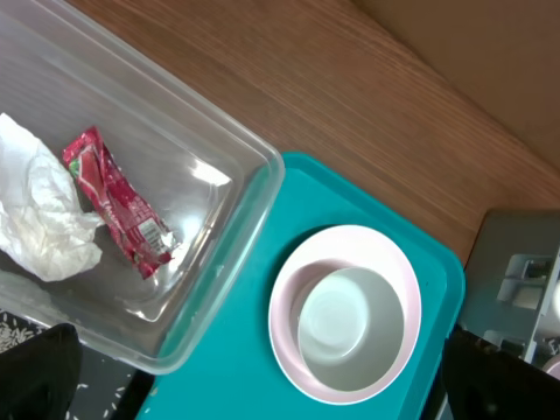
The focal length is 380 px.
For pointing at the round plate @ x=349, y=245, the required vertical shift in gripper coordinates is down.
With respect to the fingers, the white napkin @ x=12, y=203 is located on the left.
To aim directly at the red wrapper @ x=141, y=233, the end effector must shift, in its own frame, down.
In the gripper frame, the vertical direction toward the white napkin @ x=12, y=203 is down.
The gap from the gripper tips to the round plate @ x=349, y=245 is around 13.2 inches.
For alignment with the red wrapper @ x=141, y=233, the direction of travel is left.
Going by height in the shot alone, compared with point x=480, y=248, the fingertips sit lower.
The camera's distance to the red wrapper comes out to 12.6 inches.
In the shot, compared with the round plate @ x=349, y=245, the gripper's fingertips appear lower.
